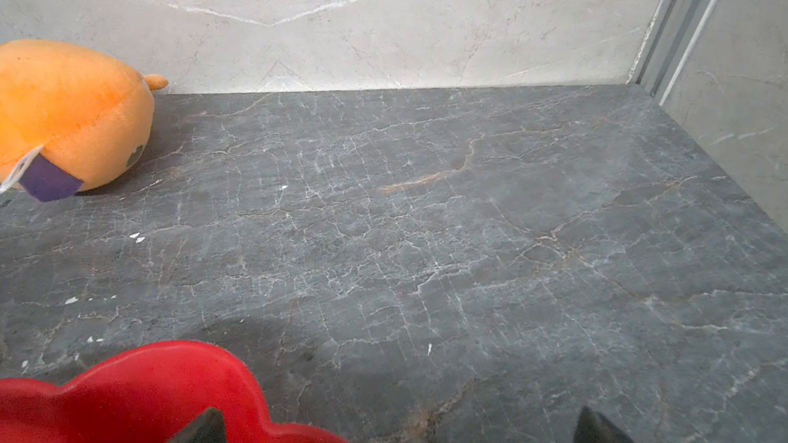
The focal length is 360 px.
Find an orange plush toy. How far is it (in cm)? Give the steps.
Location: (53, 118)
Edge pixels: (28, 192), (77, 45)
Apparent size = √((77 - 28)² + (192 - 45)²) = 155 px
Physical size ≈ 10.6 cm
Distance = focal length · physical size / apparent size = 360 · 10.6 / 155 = 24.6 cm
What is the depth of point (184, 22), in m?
0.388
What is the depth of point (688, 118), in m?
0.388
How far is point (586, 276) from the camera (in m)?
0.232
